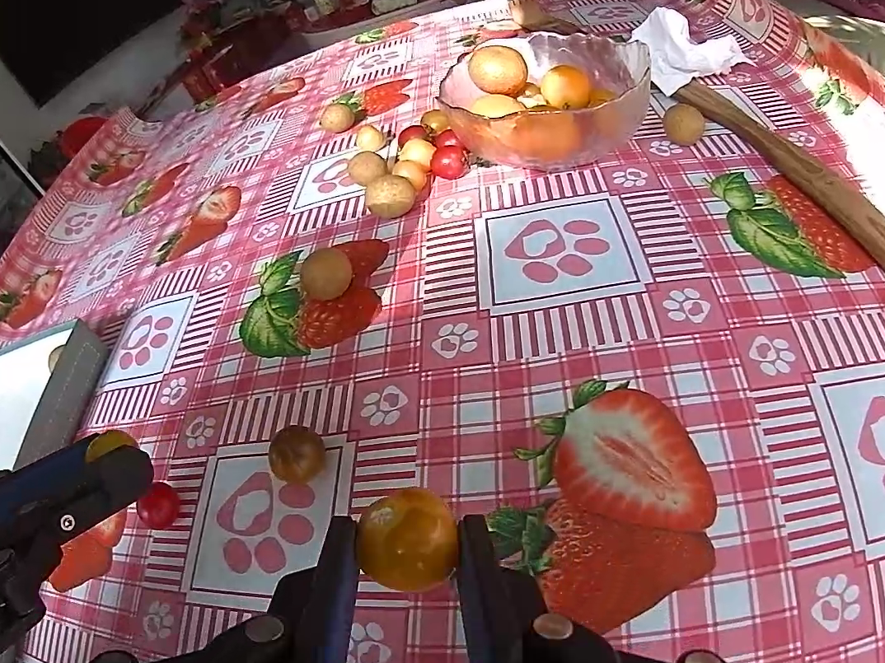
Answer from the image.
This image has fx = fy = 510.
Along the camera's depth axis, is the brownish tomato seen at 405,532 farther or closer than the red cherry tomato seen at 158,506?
Closer
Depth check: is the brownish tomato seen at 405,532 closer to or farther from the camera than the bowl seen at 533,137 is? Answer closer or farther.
Closer
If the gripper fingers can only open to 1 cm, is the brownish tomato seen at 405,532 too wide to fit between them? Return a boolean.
True
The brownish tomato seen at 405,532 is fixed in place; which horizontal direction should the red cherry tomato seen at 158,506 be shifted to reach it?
Right
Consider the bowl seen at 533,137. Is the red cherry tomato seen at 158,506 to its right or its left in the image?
Left
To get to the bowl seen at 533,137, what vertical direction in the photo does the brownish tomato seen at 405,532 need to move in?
Up
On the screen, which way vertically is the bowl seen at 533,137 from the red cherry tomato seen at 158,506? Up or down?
Up
